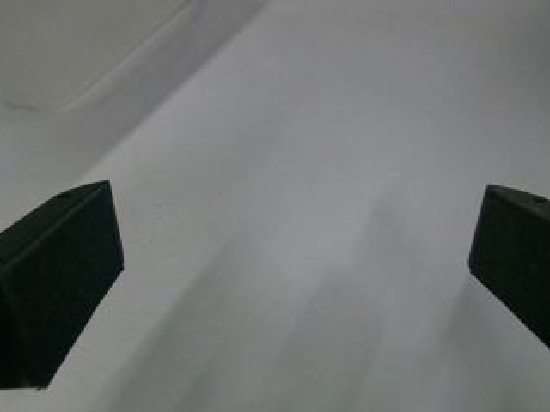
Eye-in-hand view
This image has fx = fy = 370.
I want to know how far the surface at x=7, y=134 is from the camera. 164mm
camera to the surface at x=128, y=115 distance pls 166mm
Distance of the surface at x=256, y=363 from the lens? 115mm
